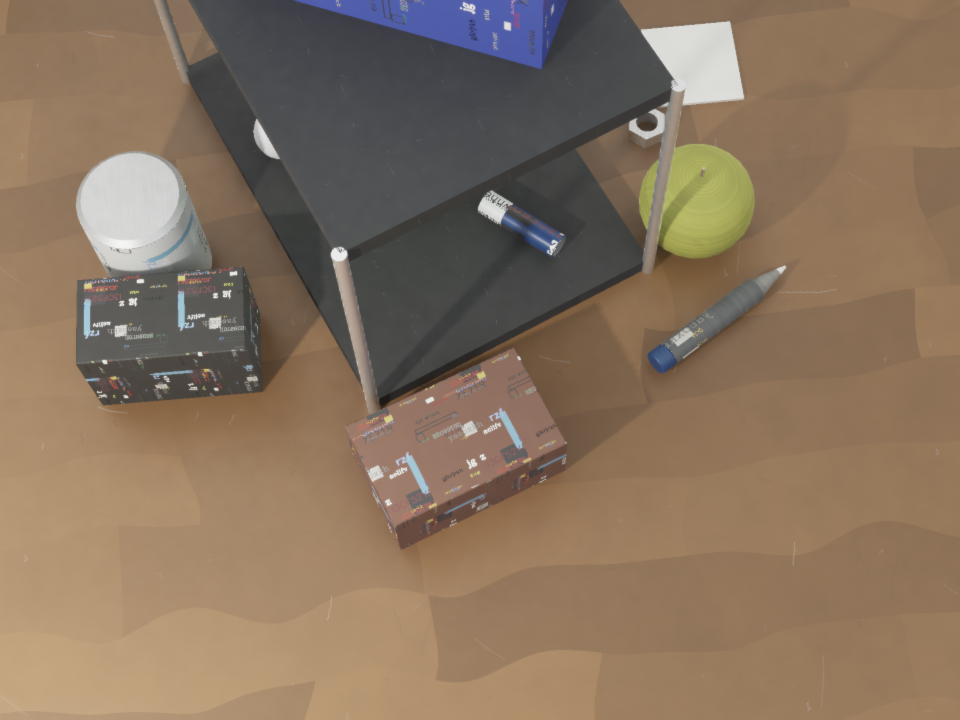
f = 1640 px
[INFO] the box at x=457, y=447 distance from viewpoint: 107.7 cm
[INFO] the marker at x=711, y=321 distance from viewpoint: 115.1 cm
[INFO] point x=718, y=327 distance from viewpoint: 115.4 cm
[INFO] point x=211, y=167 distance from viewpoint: 122.7 cm
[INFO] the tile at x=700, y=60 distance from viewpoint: 125.1 cm
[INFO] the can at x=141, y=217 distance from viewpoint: 108.8 cm
